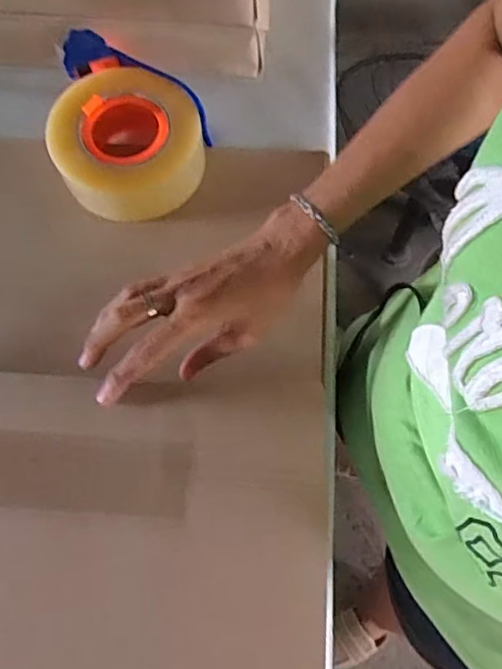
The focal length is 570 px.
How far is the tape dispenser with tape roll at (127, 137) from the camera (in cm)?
51.8
